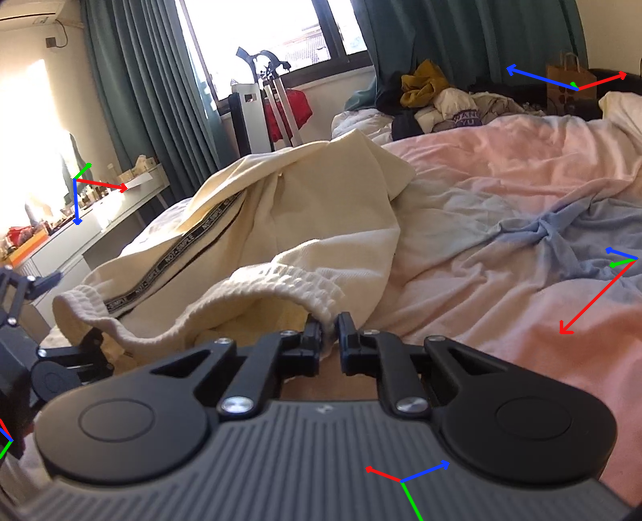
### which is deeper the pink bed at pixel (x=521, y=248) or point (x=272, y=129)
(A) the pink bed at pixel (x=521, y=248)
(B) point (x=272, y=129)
(B)

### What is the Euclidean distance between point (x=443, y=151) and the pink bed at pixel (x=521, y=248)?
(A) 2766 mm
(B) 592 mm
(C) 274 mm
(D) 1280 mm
(C)

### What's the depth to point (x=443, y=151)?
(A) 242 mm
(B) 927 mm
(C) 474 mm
(C)

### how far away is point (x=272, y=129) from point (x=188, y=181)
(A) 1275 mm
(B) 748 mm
(B)

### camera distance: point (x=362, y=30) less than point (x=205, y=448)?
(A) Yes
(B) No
(B)

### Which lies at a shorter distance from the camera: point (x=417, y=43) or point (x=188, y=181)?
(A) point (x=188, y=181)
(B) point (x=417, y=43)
(B)

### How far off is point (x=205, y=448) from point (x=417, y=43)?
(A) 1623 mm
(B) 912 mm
(A)

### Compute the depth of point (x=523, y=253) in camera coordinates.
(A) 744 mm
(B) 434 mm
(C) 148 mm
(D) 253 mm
(D)

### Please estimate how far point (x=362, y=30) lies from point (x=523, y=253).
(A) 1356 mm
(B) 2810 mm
(A)

